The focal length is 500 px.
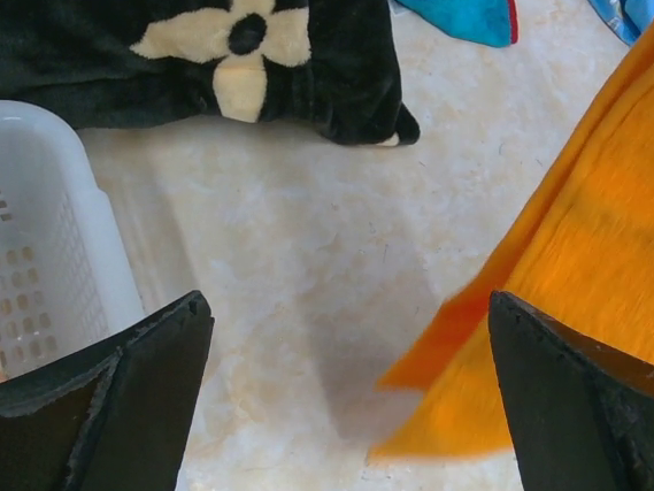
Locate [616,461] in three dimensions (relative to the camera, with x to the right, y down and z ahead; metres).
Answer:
(0.047, 0.035, 0.077)

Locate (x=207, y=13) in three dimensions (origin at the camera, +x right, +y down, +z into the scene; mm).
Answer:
(-71, -139, 298)

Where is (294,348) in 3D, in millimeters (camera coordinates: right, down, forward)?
(-24, 79, 382)

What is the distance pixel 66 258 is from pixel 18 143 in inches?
2.75

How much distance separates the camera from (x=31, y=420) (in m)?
0.07

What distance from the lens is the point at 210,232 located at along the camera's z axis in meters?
0.39

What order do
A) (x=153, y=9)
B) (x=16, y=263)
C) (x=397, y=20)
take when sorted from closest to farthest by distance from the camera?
(x=153, y=9) < (x=16, y=263) < (x=397, y=20)

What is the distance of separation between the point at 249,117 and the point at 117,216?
12.2cm

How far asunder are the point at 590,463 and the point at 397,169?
0.40 meters

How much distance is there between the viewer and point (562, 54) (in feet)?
1.96

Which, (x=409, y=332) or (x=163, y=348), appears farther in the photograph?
(x=409, y=332)

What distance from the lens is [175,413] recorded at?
0.12 metres

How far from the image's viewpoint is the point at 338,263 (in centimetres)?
41.5

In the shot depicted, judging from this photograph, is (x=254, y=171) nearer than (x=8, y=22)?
No

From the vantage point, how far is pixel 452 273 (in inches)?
17.62

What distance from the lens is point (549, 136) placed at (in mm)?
545

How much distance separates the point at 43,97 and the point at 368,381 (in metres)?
0.29

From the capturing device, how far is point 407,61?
0.51 meters

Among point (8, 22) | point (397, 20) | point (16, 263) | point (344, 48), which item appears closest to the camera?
point (8, 22)

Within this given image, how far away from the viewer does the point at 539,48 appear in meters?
0.59

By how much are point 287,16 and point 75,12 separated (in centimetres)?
12.5

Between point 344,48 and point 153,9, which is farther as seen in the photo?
point 344,48

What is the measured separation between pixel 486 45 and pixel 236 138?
325 millimetres
